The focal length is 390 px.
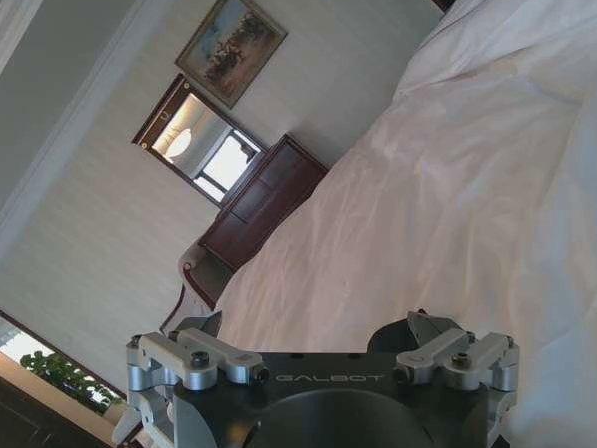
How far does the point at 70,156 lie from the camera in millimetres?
3472

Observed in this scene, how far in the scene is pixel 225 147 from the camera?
3425mm

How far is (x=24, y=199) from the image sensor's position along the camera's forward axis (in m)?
3.51

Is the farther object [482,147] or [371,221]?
[371,221]

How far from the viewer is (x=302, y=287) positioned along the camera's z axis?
0.76m

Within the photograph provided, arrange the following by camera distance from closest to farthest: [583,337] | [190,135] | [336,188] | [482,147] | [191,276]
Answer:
[583,337]
[482,147]
[336,188]
[191,276]
[190,135]

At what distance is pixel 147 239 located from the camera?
3.66 meters

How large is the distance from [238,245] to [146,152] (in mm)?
1211

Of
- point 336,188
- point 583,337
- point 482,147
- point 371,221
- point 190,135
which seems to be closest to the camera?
point 583,337

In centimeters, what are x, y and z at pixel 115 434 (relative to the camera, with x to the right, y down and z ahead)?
(-158.4, 182.4, 333.0)

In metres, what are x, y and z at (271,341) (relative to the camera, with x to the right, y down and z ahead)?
(-0.047, 0.202, 0.669)

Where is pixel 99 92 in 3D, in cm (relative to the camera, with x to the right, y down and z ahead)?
(-169.0, -111.6, 331.2)

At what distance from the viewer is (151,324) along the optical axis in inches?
150.36

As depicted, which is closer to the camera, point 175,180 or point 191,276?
point 191,276

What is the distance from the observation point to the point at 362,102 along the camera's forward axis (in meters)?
3.32

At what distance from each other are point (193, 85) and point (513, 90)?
3.12 meters

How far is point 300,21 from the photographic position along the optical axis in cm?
317.4

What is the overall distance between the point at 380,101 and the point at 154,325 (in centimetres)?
294.7

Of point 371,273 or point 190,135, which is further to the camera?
point 190,135

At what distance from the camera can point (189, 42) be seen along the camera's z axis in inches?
127.02

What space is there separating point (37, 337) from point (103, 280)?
995 millimetres

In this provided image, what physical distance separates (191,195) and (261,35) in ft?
4.88

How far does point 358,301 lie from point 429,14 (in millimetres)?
3305
